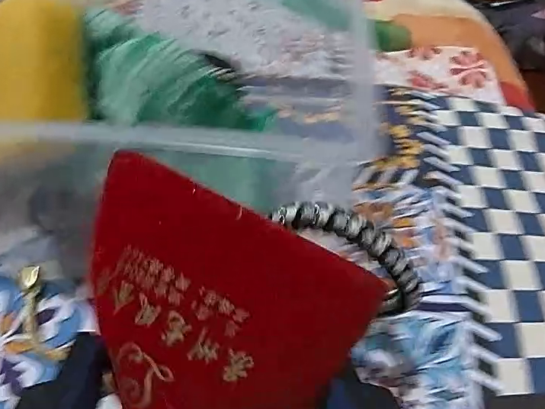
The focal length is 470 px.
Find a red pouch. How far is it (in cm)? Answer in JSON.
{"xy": [227, 319], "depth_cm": 9.0}
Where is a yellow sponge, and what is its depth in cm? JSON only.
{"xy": [24, 47], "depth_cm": 14.1}
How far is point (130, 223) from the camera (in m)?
0.089
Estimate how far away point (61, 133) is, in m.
0.121
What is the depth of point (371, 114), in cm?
11.4
